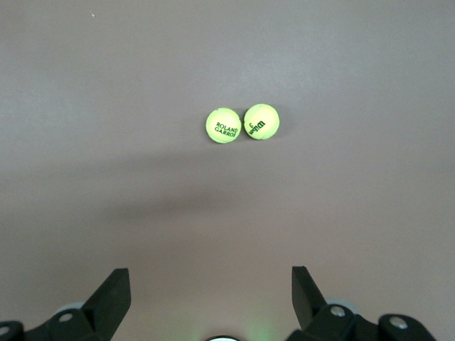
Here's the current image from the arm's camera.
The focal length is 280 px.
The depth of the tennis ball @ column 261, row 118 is 50.0cm.
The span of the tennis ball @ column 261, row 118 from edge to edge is 6.3cm.
